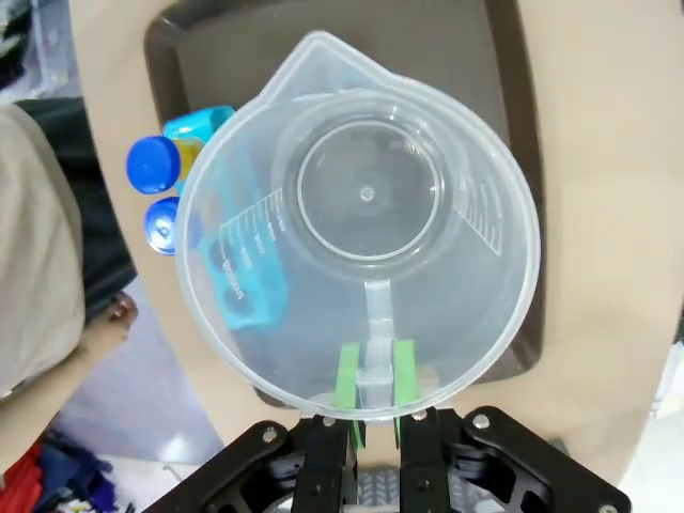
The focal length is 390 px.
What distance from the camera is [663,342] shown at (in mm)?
360

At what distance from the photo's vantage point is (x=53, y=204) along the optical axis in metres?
0.332

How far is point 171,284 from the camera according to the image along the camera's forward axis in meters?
0.363

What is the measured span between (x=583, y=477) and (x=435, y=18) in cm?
29.9

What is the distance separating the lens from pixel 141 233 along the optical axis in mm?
342

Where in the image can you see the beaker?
[363,214]

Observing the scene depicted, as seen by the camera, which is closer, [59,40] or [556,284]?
[556,284]

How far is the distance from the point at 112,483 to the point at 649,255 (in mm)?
3217

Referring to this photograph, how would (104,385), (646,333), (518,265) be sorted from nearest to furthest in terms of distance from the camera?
(518,265) → (646,333) → (104,385)

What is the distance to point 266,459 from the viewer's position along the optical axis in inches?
3.67

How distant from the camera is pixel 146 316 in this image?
59.10 inches

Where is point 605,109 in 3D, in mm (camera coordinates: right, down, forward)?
(230, -135, 268)

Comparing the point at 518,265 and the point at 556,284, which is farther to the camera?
the point at 556,284

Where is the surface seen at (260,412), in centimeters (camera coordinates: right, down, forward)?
(-9.9, 17.5, 42.6)

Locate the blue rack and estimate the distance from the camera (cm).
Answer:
(204, 125), 24.4 cm

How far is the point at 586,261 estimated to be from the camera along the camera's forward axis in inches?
12.85

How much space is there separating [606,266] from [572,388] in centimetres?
15.9

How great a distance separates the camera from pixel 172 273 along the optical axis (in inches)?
14.06

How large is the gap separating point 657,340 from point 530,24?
0.389 meters
